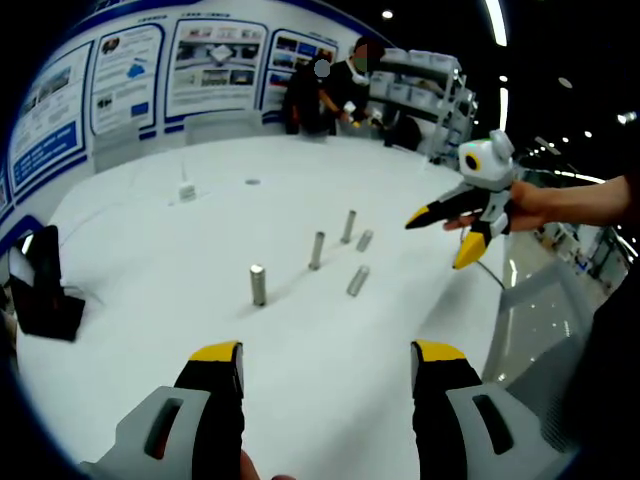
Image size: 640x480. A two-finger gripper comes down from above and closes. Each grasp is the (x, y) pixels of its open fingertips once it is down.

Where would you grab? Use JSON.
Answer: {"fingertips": [[246, 283], [271, 293]]}

